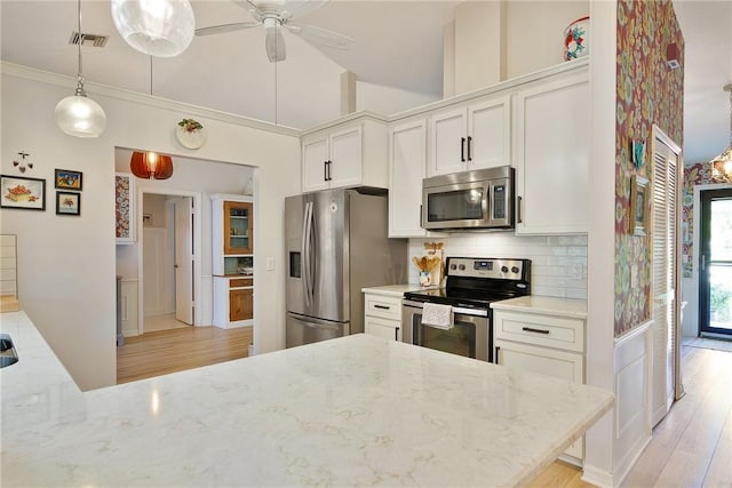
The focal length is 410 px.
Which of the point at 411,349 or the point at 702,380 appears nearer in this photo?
the point at 411,349

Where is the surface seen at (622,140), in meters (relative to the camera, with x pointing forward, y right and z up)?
(2.15, 1.35, 0.55)

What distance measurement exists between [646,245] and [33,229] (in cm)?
414

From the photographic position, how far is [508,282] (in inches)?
117

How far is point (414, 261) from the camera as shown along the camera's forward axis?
3553mm

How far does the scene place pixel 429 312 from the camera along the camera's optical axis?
2.74 meters

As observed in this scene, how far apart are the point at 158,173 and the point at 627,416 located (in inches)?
200

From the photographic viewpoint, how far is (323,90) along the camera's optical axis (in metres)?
4.45

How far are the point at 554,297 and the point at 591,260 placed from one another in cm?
74

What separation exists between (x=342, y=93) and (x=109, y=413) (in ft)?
12.1

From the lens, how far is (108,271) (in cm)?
316

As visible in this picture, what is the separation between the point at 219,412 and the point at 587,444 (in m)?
2.07

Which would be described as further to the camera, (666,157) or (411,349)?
(666,157)

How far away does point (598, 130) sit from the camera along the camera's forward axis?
2.07 m

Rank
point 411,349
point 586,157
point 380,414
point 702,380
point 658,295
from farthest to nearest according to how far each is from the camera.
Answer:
point 702,380
point 658,295
point 586,157
point 411,349
point 380,414

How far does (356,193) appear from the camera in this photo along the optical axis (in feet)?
11.0

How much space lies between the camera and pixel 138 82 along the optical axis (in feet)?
12.4

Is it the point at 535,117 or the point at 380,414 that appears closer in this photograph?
the point at 380,414

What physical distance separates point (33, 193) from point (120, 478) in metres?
3.02

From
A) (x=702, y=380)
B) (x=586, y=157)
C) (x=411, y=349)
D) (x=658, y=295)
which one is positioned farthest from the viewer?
(x=702, y=380)

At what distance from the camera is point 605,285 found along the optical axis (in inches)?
80.0

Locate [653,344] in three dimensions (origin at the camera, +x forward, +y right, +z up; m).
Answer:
(2.75, 1.94, -0.68)

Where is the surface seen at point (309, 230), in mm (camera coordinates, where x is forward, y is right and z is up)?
(3549, -494, 120)
